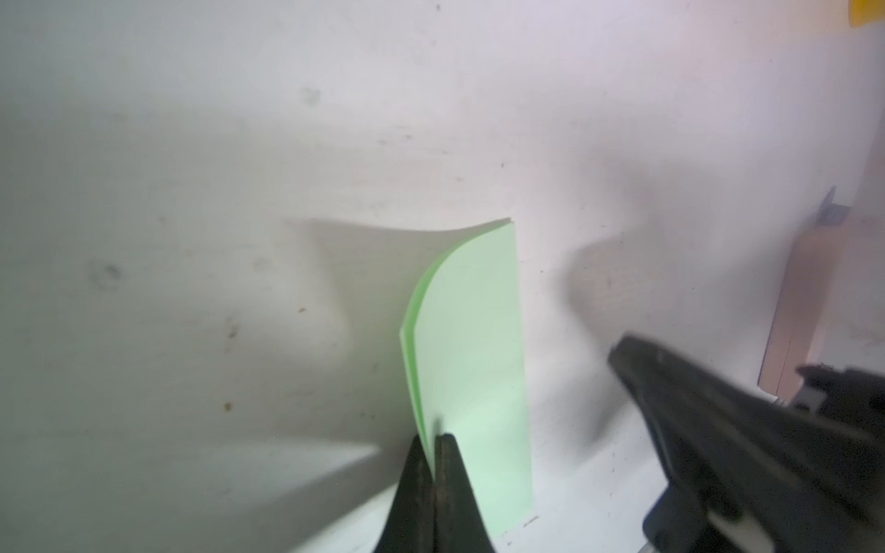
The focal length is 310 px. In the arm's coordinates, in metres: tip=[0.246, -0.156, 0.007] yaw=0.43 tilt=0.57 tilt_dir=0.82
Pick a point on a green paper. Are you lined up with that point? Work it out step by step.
Green paper: pixel (462, 327)
Where the gripper would land: (431, 438)
Offset right in the picture ≈ 0.011 m
Offset up in the picture ≈ 0.033 m
Picture right, in the arm's axes = (cos(yaw), sin(yaw)) = (cos(0.43), sin(0.43)) = (0.909, 0.417)
Picture up, in the arm's axes = (-sin(yaw), cos(yaw)) = (-0.417, 0.909)
Move = offset right · picture right + offset up · picture up = 0.011 · (0.909, 0.417) + 0.033 · (-0.417, 0.909) = (-0.004, 0.035) m
Goal = tip + move = (0.246, -0.156) + (-0.004, 0.035) = (0.242, -0.121) m
Length of the move = √((-0.004)² + 0.035²) = 0.035 m
Lined up (within 0.02 m)? 0.035 ≥ 0.02, so no
